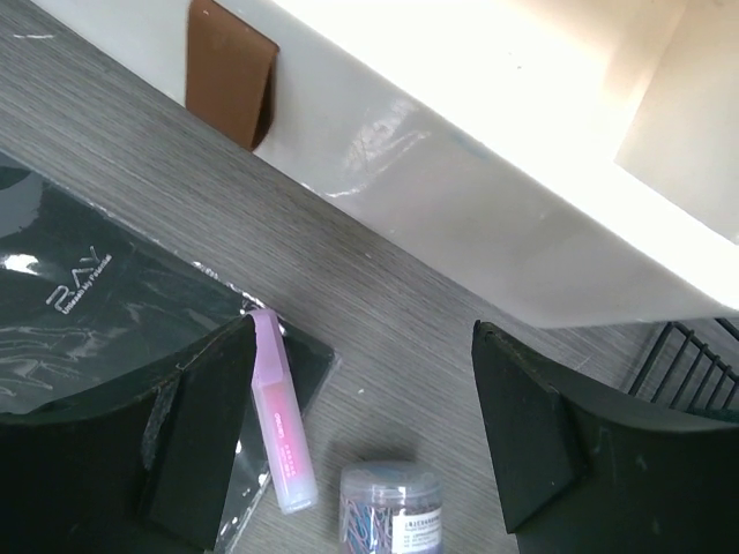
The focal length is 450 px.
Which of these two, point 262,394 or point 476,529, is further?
point 476,529

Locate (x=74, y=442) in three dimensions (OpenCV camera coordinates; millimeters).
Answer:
(-39, 22, 59)

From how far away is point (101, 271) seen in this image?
0.267 meters

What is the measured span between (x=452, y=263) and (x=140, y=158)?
0.766 ft

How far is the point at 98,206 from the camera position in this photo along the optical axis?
10.89 inches

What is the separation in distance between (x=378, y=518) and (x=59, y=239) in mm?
242

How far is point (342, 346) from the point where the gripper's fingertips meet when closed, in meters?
0.151

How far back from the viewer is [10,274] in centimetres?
25.5

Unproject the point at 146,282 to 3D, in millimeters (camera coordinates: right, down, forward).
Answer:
(-136, 3, 272)

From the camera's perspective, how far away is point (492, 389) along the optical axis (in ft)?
0.411

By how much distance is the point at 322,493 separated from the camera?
0.914 ft

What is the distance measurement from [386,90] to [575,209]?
44 mm

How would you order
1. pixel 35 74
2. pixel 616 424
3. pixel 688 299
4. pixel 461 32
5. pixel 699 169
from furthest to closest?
pixel 35 74, pixel 461 32, pixel 699 169, pixel 688 299, pixel 616 424

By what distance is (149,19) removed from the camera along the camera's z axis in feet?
0.363

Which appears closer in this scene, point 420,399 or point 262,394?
point 262,394

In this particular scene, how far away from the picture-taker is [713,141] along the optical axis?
0.130 meters

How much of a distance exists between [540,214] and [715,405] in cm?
35.8

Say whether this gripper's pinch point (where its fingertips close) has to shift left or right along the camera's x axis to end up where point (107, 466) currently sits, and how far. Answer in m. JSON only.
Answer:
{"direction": "left", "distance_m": 0.036}

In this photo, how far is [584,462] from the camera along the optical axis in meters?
0.072

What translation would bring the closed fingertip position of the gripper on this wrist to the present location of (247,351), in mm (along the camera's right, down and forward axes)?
(-35, 5, -10)

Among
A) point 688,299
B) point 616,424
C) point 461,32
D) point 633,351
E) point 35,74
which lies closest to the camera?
point 616,424

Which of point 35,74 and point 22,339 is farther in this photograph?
point 35,74

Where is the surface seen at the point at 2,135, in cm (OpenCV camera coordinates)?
(-22.3, -8.5, 27.1)

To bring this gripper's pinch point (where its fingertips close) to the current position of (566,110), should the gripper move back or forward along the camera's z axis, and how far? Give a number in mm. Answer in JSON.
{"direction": "forward", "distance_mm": 24}

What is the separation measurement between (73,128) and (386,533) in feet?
0.994

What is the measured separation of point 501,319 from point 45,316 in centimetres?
29.0

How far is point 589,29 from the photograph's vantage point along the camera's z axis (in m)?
0.173
